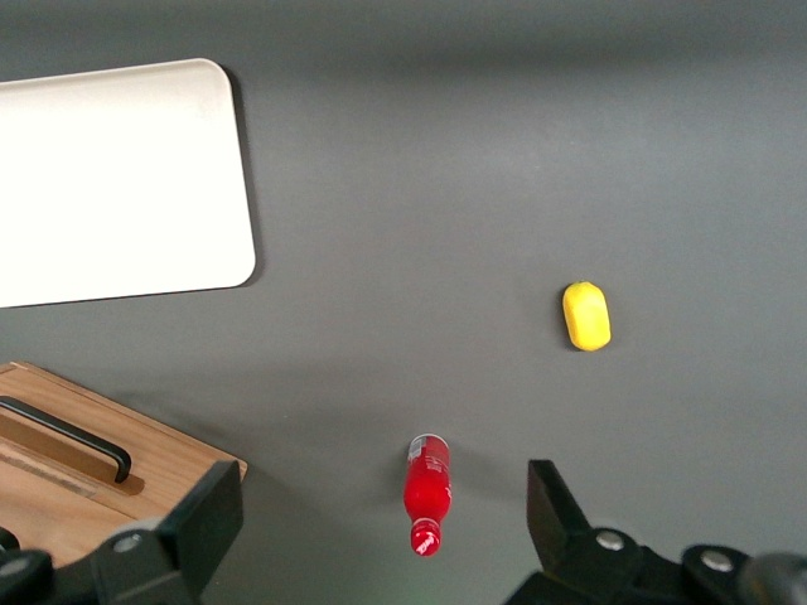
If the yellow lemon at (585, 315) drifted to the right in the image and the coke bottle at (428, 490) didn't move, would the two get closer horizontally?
no
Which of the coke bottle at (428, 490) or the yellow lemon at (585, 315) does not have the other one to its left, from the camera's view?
the coke bottle
